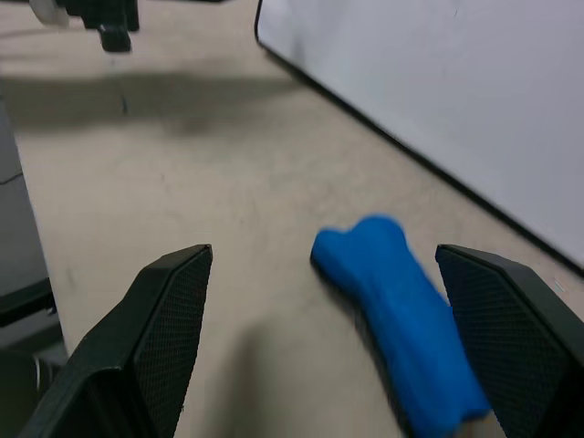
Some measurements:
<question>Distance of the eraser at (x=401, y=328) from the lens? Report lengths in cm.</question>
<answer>11.6cm</answer>
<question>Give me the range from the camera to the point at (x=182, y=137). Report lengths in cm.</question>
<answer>20.9cm</answer>
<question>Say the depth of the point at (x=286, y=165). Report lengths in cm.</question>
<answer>20.1cm</answer>
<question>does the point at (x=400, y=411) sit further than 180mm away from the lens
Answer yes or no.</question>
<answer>no</answer>
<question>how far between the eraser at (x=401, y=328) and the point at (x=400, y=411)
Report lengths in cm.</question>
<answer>2.8cm</answer>
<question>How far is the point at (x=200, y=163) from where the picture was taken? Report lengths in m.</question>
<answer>0.194m</answer>
